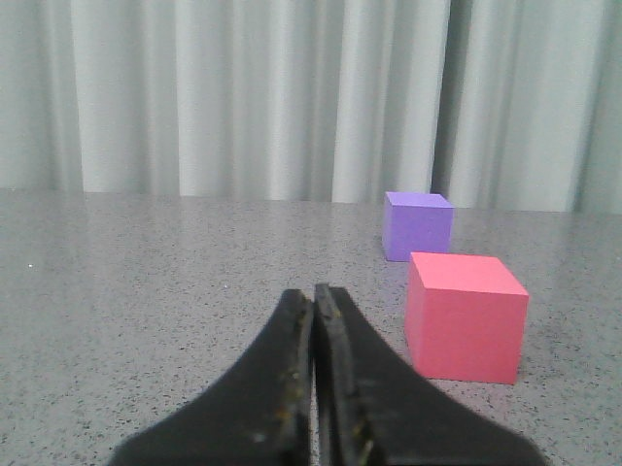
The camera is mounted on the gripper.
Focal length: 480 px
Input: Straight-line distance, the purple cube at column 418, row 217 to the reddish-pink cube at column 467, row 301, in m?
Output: 0.200
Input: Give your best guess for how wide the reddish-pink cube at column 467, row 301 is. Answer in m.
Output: 0.080
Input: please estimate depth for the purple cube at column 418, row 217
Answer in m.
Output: 0.476
